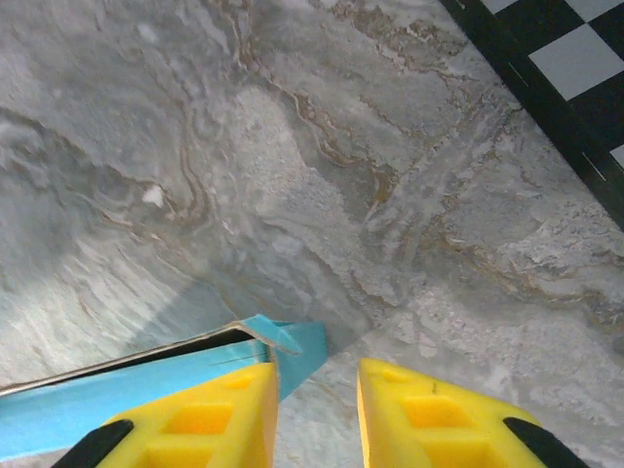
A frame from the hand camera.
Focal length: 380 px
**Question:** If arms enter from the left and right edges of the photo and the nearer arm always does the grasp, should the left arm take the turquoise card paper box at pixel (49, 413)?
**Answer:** Yes.

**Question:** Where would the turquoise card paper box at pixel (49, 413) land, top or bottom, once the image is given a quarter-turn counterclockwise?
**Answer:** Bottom.

